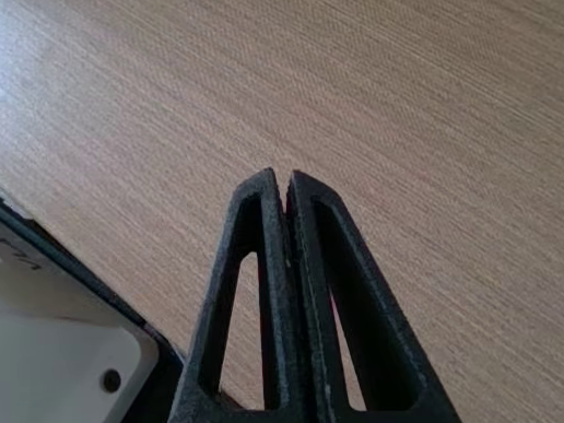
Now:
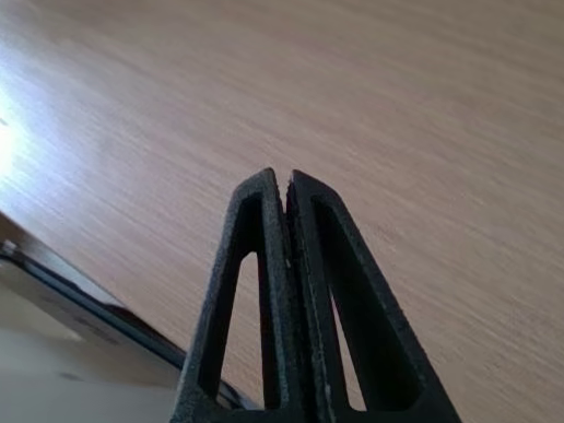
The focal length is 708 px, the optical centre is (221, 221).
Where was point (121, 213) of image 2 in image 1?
[59, 132]
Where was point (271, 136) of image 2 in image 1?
[239, 65]
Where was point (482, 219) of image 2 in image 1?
[464, 187]
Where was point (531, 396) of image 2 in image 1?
[492, 384]
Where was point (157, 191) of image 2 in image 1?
[103, 112]
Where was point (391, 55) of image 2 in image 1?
out of view
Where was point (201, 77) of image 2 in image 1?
out of view
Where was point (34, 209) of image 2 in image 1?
out of view
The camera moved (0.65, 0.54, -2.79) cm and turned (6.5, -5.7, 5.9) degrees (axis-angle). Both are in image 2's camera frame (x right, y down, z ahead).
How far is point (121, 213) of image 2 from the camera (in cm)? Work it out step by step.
In image 1: (59, 132)
Lens distortion: small
Corrected for the turn = (59, 132) rotated by (-6.5, 5.7, -5.9) degrees = (129, 227)
Parallax in y = 227 − 213 = 14 px
Pixels from centre = 227 − 221 = 6 px
Depth = (focal length × move down − pixels from centre × move ahead) ÷ parallax = (708 × 0.54 − 6 × (-2.79)) ÷ 14 = (382.32 − (-16.74)) ÷ 14 = 399.06 ÷ 14 = 28.5 cm
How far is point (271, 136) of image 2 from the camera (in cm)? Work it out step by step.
In image 1: (239, 65)
Lens distortion: small
Corrected for the turn = (239, 65) rotated by (-6.5, 5.7, -5.9) degrees = (297, 142)
Parallax in x = 297 − 271 = 26 px
Pixels from centre = 297 − 221 = 76 px
Depth = (focal length × move right − pixels from centre × move ahead) ÷ parallax = (708 × 0.65 − 76 × (-2.79)) ÷ 26 = (460.2 − (-212.04)) ÷ 26 = 672.24 ÷ 26 = 25.9 cm
